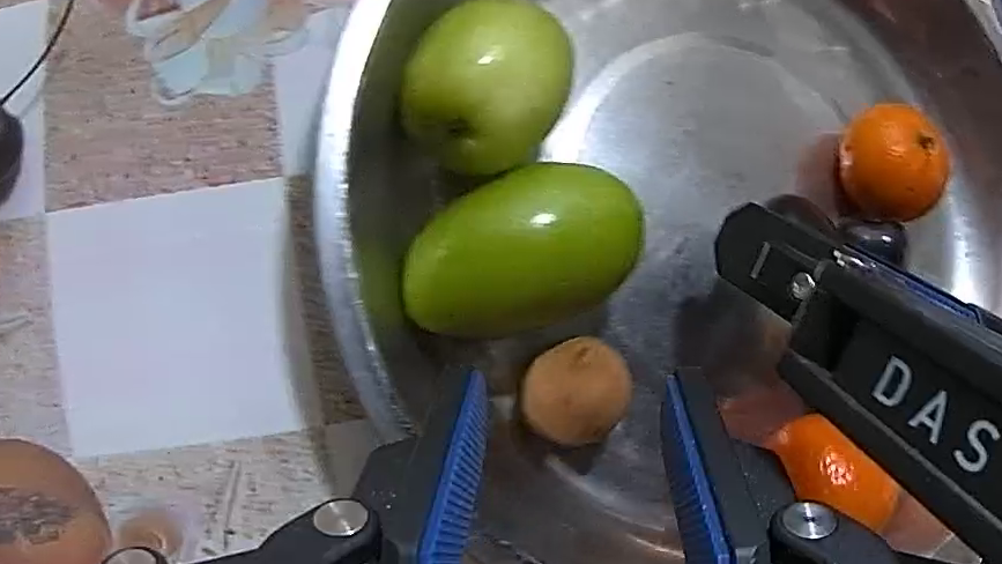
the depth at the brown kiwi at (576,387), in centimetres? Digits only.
15.6
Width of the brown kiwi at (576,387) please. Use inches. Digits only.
1.0
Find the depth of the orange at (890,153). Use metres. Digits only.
0.195
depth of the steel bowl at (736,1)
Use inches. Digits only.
8.8
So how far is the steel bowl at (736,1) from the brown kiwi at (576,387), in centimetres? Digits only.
13.7
